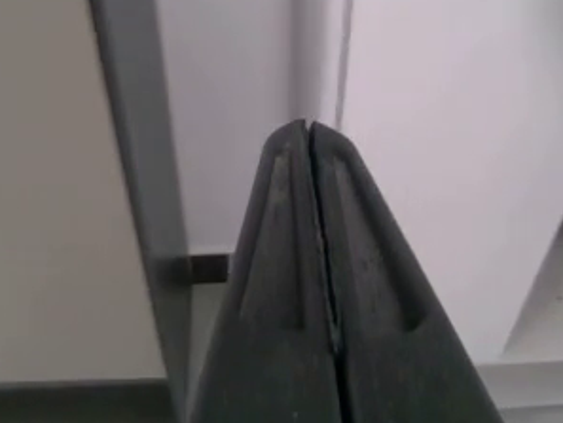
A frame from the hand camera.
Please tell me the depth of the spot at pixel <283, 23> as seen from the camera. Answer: Approx. 23.2 in.
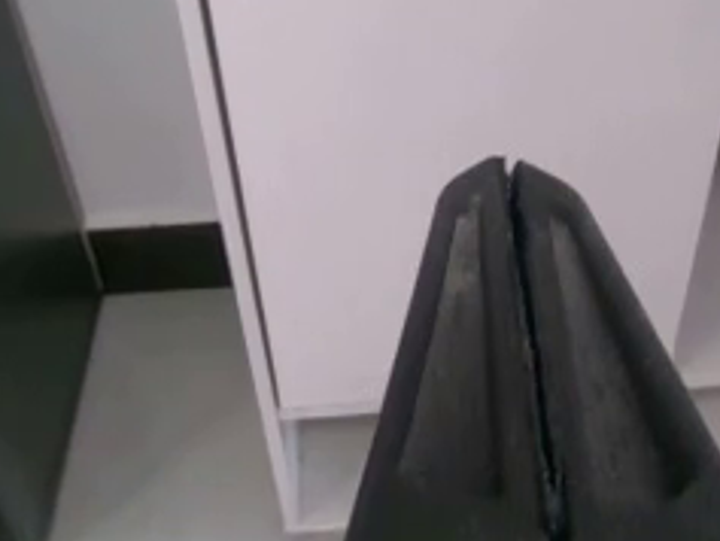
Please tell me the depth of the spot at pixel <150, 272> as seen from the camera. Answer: Approx. 26.9 in.
